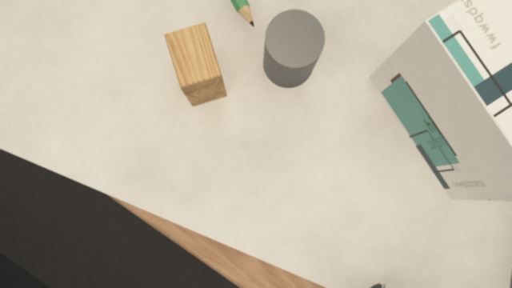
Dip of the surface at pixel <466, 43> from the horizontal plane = 0 deg
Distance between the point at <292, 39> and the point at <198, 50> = 5.6 centimeters
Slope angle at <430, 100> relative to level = 90 deg
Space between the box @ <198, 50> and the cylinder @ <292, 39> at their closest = 3.0 centimeters
